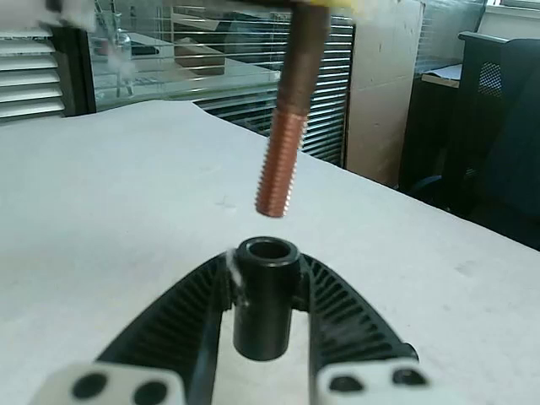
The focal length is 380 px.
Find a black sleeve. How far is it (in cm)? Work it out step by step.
Position in the image: (266, 298)
Edges: (264, 236), (275, 359)
Span in pixels = sqrt((275 - 264)^2 + (359 - 236)^2) = 123 px
Real span ≈ 4.2 cm
Distance from the camera = focal length * real span / span in pixels = 380 * 4.2 / 123 = 13.0 cm
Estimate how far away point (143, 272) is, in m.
0.300
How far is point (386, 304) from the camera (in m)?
0.304
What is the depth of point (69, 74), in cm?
68.8
